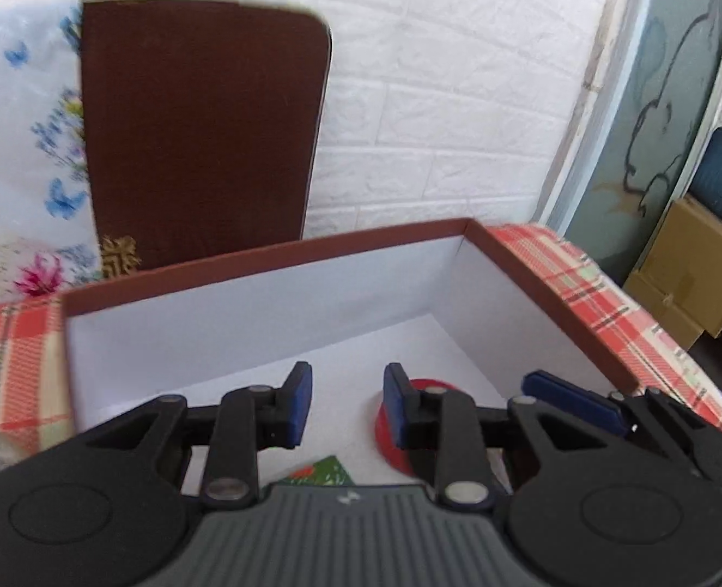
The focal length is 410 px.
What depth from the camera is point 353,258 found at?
262 millimetres

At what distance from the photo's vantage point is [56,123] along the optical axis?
0.219 metres

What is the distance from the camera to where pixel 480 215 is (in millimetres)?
616

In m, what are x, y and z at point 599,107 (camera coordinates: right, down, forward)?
(0.421, -0.318, 0.567)

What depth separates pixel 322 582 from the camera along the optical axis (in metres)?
0.043

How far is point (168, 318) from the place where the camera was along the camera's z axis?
0.207 m

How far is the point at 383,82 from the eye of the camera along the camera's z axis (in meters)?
0.380

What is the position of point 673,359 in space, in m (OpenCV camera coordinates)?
(0.409, 0.091, 0.409)

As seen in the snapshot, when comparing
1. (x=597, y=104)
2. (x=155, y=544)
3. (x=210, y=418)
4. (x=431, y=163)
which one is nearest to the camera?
(x=155, y=544)

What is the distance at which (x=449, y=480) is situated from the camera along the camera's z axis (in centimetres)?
6.5

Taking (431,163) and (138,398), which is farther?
(431,163)

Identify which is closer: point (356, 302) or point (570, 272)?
point (356, 302)

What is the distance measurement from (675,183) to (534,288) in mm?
1382

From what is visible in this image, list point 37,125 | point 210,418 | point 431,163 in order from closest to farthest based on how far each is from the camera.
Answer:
point 210,418, point 37,125, point 431,163

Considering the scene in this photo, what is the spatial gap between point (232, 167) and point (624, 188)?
94.3 centimetres

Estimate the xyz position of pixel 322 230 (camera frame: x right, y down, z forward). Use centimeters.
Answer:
(-4.5, -7.3, 46.6)

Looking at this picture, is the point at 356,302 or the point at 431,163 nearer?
the point at 356,302

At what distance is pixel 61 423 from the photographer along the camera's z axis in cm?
20.5

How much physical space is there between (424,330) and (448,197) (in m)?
0.264

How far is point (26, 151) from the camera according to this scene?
0.215 meters

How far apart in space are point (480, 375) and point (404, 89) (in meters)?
0.303

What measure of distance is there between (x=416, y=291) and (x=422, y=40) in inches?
10.54

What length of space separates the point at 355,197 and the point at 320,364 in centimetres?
23.0
